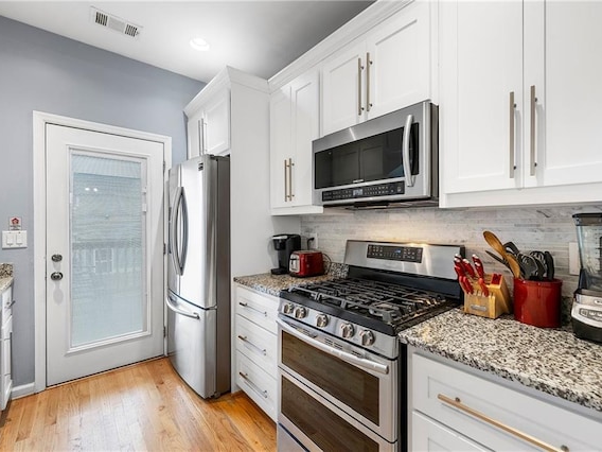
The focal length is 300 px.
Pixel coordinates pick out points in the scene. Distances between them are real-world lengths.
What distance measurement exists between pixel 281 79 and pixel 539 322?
7.21 ft

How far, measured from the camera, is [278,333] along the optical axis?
69.0 inches

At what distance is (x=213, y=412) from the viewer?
6.91 feet

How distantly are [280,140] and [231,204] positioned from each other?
0.62 meters

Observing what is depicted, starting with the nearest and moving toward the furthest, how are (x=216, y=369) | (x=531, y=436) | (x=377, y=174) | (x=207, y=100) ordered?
(x=531, y=436) < (x=377, y=174) < (x=216, y=369) < (x=207, y=100)

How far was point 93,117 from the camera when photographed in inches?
104

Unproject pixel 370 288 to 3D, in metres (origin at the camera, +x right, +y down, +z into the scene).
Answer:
(0.40, 0.36, 1.72)

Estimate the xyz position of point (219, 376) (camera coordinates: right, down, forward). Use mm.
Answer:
(-591, 1105, 2263)

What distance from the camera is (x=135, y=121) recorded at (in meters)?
2.83

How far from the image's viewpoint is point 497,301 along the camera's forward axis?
4.14ft

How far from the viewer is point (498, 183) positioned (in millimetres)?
1146

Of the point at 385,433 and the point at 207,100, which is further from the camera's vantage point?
the point at 207,100

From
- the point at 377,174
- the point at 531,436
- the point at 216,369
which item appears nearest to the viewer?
the point at 531,436

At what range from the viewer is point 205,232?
2222 mm

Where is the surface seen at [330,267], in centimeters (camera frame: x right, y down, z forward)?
(24, 33, 240)

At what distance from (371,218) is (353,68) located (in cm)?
94

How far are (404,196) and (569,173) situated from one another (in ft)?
1.98

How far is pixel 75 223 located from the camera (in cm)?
262

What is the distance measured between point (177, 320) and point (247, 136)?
1.62 meters

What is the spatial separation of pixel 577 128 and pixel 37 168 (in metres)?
3.28

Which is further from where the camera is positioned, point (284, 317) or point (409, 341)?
point (284, 317)

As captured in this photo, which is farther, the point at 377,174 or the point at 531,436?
the point at 377,174

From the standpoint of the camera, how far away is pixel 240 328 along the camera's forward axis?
225 centimetres
